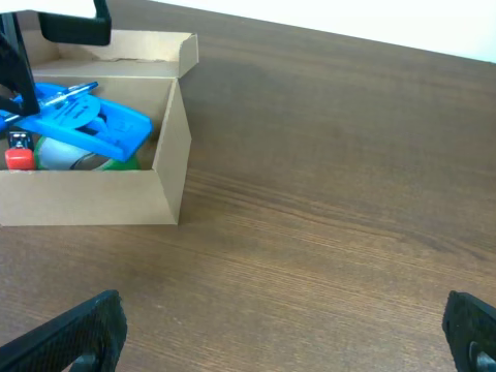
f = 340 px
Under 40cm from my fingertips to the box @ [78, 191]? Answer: Yes
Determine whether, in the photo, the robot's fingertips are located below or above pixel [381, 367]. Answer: Above
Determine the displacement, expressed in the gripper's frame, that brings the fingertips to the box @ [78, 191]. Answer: Left 19.9cm, down 6.5cm, forward 21.0cm
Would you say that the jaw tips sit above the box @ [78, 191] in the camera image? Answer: No
